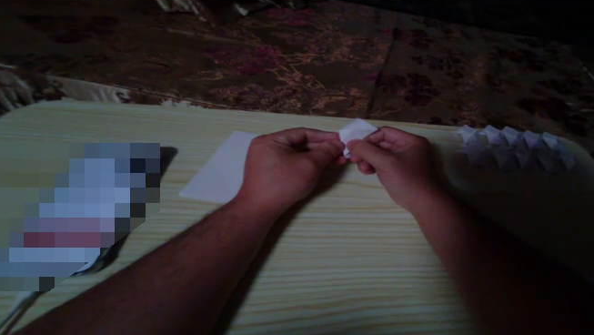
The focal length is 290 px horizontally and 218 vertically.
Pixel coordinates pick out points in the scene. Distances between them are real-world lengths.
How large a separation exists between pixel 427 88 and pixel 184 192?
71.5cm

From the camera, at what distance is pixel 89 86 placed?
75.2cm

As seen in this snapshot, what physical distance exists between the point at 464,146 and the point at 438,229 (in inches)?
7.67

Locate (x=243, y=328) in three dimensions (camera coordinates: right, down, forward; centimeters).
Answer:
(-3.5, 16.1, 26.3)

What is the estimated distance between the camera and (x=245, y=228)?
0.261 metres

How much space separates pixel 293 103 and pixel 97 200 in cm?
46.3

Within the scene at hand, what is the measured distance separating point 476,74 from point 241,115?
81.1 cm

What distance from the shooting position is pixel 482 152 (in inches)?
14.23

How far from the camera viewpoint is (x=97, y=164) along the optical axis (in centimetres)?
32.9

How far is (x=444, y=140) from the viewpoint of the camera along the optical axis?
377 mm

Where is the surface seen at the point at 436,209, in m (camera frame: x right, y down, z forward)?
(0.128, 0.052, 0.254)

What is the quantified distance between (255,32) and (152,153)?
77.5 centimetres

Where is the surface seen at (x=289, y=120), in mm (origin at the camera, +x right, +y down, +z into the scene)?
(-9, -87, 410)

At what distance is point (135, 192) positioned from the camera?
14.09 inches

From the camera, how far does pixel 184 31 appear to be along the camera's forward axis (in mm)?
892

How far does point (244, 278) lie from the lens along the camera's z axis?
272 millimetres

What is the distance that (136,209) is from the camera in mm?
360
